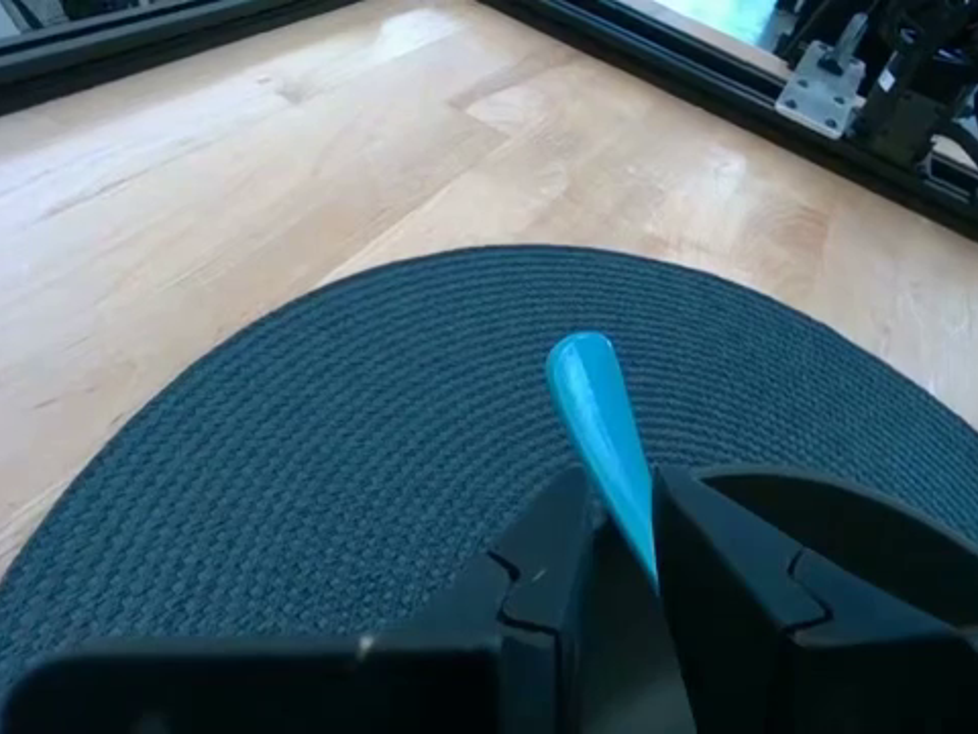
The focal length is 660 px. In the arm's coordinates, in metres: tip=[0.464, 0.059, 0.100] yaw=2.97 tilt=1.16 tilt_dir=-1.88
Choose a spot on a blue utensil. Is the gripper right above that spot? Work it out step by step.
Blue utensil: at (583, 370)
Going straight down, the gripper lands at: (489, 694)
Offset right in the image ~ -0.005 m, after correcting for the viewing angle (in raw pixels, the point is right of the landing spot)
Offset up in the image ~ 0.025 m
Image right, in the arm's axes = (cos(yaw), sin(yaw)) = (cos(2.97), sin(2.97)) = (-0.985, 0.171)
Image up, in the arm's axes = (-sin(yaw), cos(yaw)) = (-0.171, -0.985)
Move = offset right * image right + offset up * image up = -0.005 * (-0.985, 0.171) + 0.025 * (-0.171, -0.985) = (0.001, -0.025) m
Target = tip + move = (0.464, 0.059) + (0.001, -0.025) = (0.465, 0.034) m
Length of the move = sqrt(0.001**2 + (-0.025)**2) = 0.025 m
Lined up (within 0.02 m)? 0.025 >= 0.02, so no
